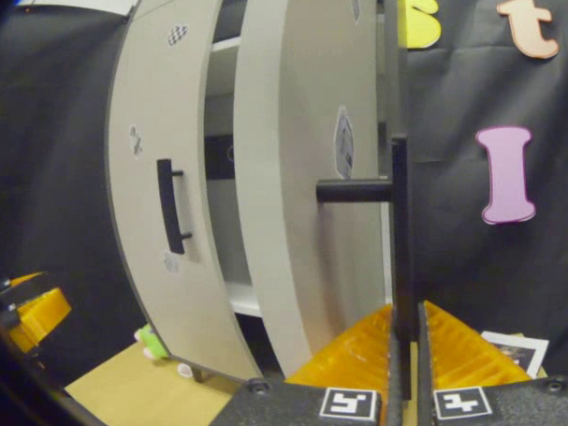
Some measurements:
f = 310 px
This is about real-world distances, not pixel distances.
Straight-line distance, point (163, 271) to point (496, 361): five hundred twenty-two millimetres.
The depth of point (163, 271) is five hundred two millimetres.
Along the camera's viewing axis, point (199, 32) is three hundred seventy-six millimetres out.
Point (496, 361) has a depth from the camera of sixty-nine millimetres.
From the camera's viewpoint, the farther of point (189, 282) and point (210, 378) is point (210, 378).
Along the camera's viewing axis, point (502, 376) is sixty-one millimetres out.
